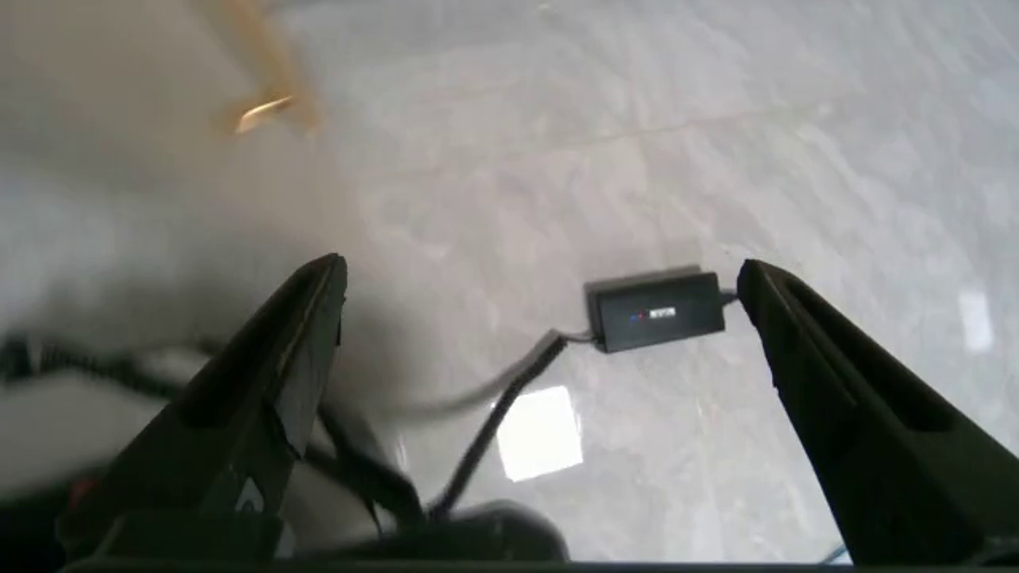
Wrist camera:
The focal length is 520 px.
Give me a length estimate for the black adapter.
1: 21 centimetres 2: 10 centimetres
1

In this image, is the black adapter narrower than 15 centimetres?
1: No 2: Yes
2

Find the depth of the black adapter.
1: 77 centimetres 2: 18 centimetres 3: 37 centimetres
1

